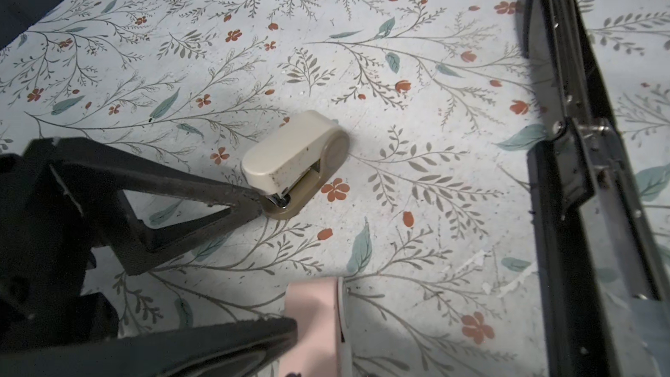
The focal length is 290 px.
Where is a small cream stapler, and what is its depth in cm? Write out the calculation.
Position in the image: (289, 166)
Endpoints: (268, 136), (320, 187)
Apparent span = √((320 − 268)² + (187 − 136)²) = 73 px
Real span ≈ 4.2 cm
Depth = focal length × real span / apparent span = 290 × 4.2 / 73 = 16.7 cm
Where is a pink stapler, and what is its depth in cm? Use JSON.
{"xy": [319, 358], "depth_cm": 10.8}
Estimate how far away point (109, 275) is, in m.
0.183
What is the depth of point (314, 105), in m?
0.216
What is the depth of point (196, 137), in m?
0.223
